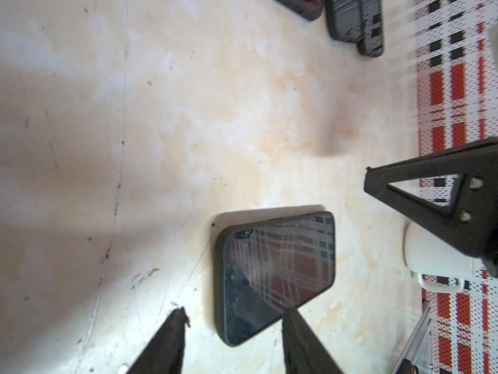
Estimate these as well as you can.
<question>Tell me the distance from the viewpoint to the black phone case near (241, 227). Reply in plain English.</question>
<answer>The picture puts the black phone case near (241, 227) at a depth of 153 mm.</answer>
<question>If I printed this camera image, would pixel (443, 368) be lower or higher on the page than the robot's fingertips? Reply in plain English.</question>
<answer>In the camera image, pixel (443, 368) appears lower than the robot's fingertips.</answer>
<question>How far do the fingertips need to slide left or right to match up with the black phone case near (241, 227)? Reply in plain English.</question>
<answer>Compared with the fingertips, the black phone case near (241, 227) sits off to the side by 7 mm to the right.</answer>
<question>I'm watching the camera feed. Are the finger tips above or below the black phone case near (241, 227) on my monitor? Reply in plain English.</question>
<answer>The finger tips appear below the black phone case near (241, 227) in the picture.</answer>
